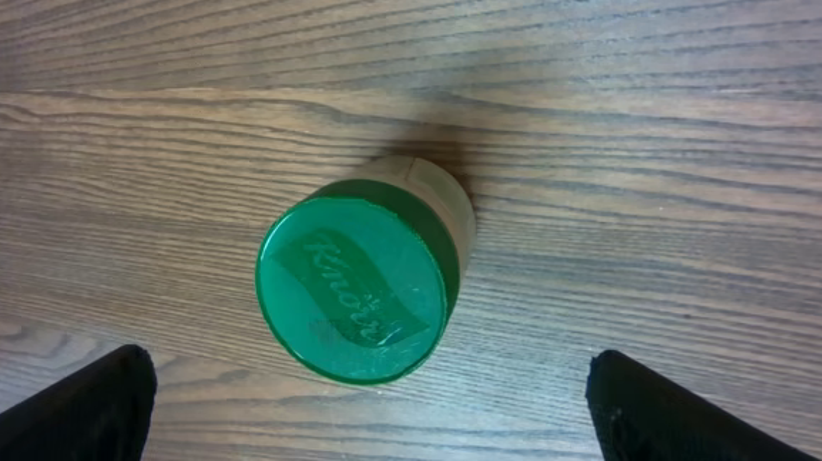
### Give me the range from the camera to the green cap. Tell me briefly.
From the lens, the green cap is about 5.6 in away.

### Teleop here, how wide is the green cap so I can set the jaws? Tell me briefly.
The green cap measures 2.4 in across.

